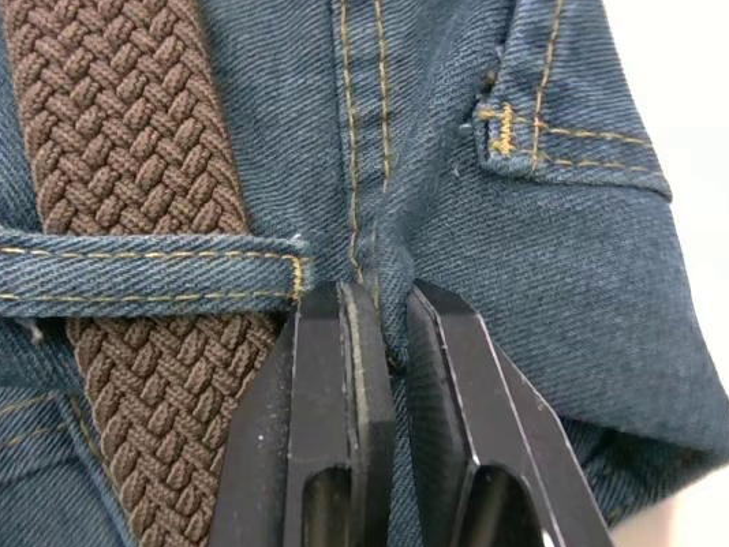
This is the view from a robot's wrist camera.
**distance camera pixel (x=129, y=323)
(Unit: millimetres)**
Pixel (x=129, y=323) sits about 88 mm away.

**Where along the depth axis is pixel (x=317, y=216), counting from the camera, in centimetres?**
10.5 cm or so.

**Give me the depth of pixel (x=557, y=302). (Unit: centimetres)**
Close to 9.8 cm.

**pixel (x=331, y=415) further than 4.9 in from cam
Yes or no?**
no

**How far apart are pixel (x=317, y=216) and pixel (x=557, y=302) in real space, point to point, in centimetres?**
They're about 4.7 cm apart.

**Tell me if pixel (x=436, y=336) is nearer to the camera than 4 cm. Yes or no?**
no

